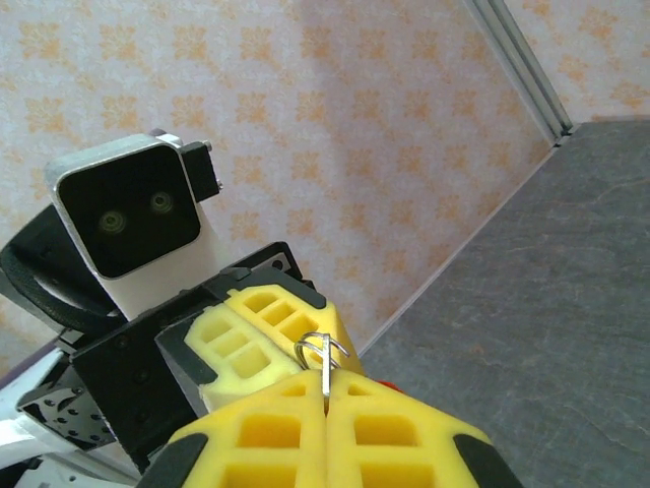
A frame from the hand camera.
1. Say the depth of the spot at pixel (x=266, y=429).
Depth: 7.3 cm.
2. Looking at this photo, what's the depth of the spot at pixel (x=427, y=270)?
The depth is 77.3 cm.
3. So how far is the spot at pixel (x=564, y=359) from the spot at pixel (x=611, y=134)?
I get 40.1 cm.
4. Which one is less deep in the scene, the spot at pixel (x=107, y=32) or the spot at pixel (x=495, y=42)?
That's the spot at pixel (x=107, y=32).
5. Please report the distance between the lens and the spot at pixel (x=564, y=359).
Roughly 43.1 cm from the viewpoint.
